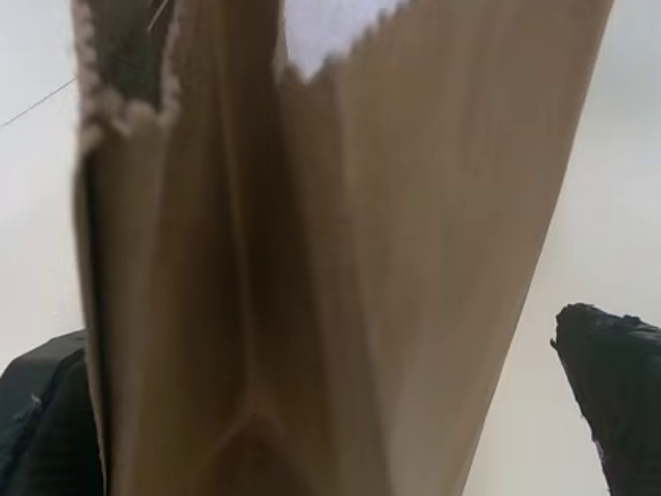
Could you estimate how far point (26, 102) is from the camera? 28.2 cm
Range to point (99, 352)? 6.1 cm
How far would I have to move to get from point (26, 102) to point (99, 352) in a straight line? 26.0 cm
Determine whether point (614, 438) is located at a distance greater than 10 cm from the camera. no
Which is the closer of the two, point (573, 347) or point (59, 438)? point (59, 438)
